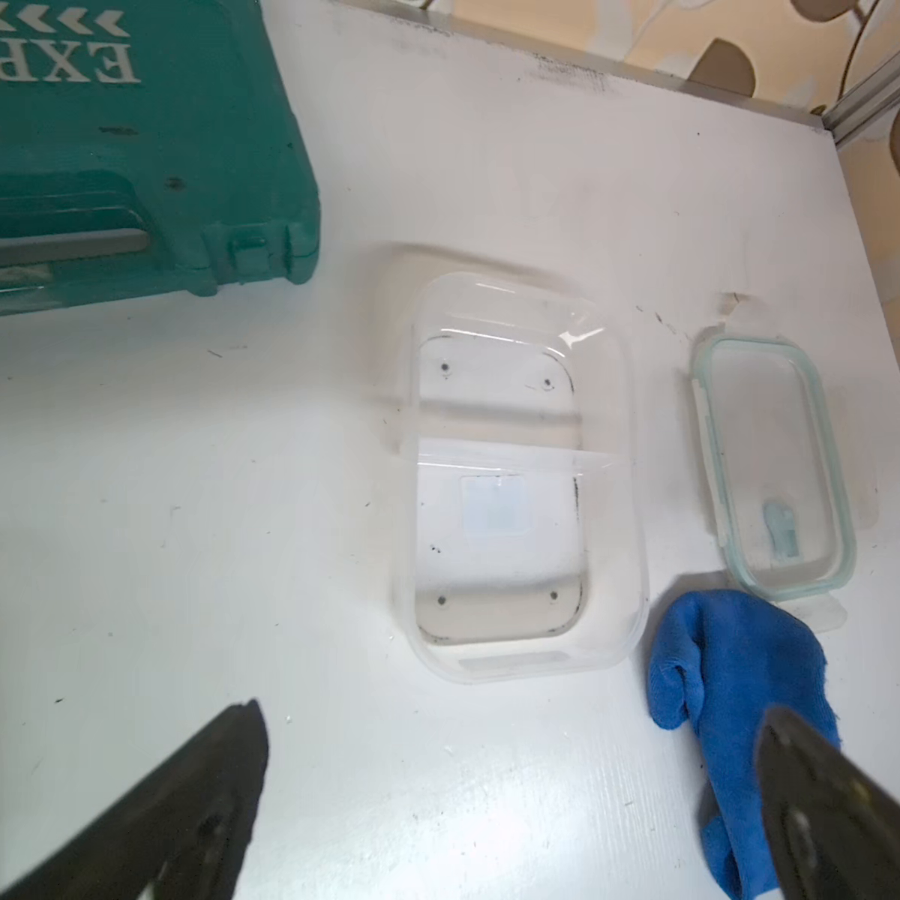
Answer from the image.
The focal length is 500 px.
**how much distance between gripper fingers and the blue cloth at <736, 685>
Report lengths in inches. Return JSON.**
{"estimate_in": 11.0}

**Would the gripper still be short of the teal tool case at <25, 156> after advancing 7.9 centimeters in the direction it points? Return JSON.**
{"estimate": true}

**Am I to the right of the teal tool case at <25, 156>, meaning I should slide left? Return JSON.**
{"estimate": true}

